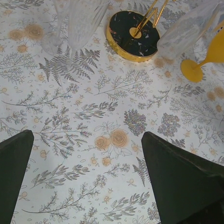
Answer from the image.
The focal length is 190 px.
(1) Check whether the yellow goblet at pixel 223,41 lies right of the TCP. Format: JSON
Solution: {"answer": true}
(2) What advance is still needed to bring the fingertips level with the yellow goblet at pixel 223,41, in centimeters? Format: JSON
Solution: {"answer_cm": 29.6}
